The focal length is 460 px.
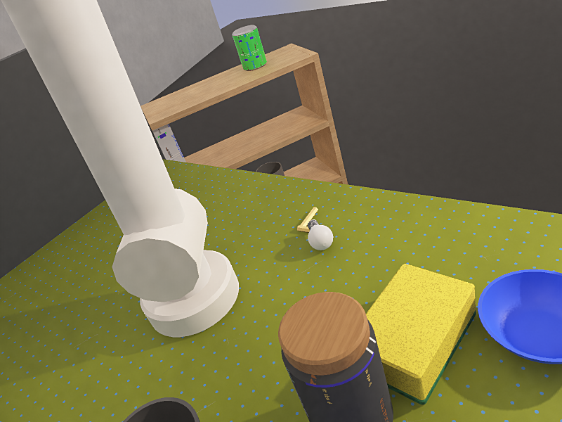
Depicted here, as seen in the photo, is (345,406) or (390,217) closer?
(345,406)

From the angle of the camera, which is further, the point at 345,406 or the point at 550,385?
the point at 550,385

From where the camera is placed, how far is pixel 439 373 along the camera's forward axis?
0.39 meters

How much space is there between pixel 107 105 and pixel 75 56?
0.145 ft

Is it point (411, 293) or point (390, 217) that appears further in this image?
point (390, 217)

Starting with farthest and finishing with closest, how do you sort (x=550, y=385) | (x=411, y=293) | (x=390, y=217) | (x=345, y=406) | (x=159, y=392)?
1. (x=390, y=217)
2. (x=159, y=392)
3. (x=411, y=293)
4. (x=550, y=385)
5. (x=345, y=406)

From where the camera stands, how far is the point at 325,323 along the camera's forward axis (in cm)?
31.7

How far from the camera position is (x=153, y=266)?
18.11 inches

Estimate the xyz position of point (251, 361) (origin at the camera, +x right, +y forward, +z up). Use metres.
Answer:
(-0.029, 0.459, -0.151)

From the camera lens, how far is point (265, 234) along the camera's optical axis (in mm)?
623

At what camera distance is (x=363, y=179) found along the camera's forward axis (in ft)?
7.44

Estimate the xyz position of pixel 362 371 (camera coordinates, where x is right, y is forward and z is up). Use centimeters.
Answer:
(5.4, 30.5, -10.6)

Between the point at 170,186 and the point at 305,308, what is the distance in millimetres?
204

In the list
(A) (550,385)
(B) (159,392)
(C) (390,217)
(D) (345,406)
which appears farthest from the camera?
(C) (390,217)

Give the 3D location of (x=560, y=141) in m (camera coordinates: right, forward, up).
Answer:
(1.269, 2.085, 0.318)

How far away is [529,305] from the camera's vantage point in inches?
16.46

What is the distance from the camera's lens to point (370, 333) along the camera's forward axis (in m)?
0.32

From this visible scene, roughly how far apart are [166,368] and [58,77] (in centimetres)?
30.1

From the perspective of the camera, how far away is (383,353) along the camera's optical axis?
379 mm

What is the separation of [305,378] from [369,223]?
1.003ft

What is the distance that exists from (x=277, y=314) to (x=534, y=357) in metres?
0.25

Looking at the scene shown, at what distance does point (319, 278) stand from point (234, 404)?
0.17 metres

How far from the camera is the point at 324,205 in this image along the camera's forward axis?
0.64 meters
